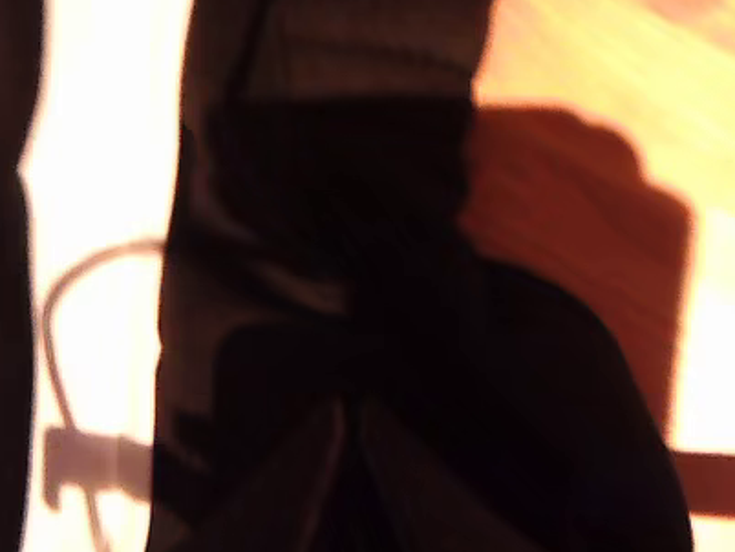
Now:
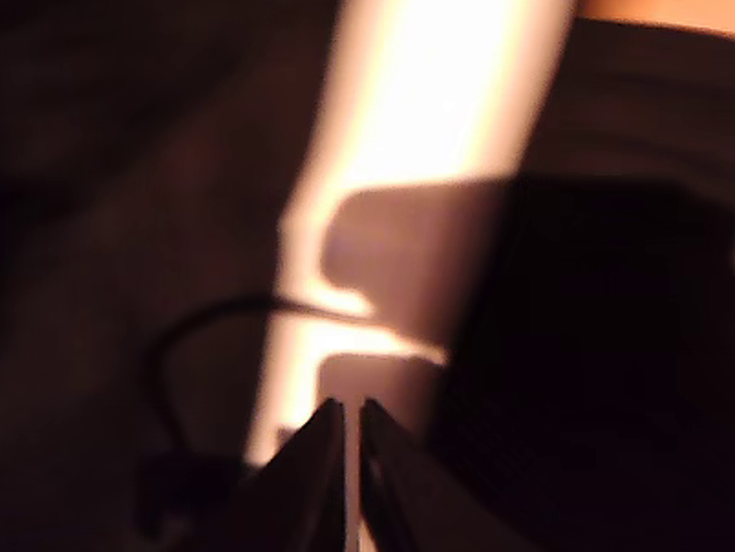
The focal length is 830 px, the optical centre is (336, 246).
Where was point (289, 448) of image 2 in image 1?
on the gripper
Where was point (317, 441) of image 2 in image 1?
on the gripper
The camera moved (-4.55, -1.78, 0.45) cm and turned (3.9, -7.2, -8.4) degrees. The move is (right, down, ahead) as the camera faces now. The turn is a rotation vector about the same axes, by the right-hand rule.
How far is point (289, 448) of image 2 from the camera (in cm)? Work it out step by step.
Same point in image 1: it moves with the camera, so can't triangulate
Depth ~ 11.0 cm
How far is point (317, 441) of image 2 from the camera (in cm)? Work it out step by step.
Same point in image 1: it moves with the camera, so can't triangulate
Depth ~ 11.1 cm
